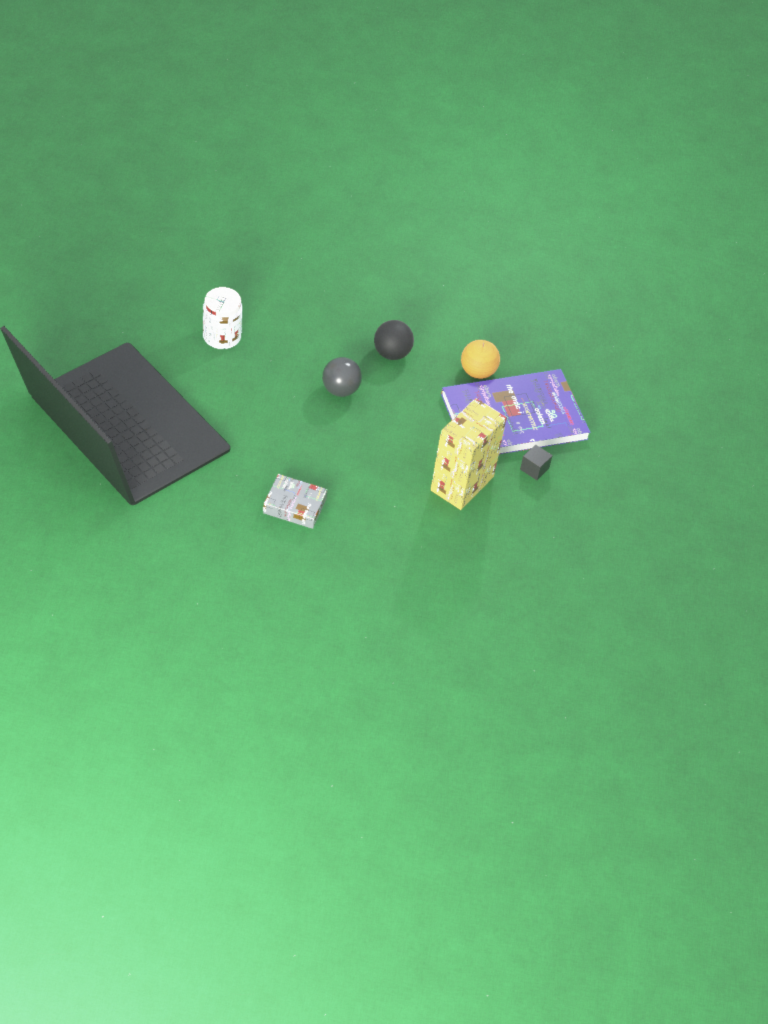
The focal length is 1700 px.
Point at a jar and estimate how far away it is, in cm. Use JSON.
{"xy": [222, 318], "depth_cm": 307.6}
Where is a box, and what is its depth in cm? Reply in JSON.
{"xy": [295, 501], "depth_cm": 290.1}
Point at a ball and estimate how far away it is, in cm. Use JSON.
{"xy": [342, 376], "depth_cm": 304.0}
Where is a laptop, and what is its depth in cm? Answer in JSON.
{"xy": [128, 416], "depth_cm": 300.3}
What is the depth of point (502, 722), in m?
2.70
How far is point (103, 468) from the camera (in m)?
2.89
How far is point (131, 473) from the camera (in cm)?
292.5
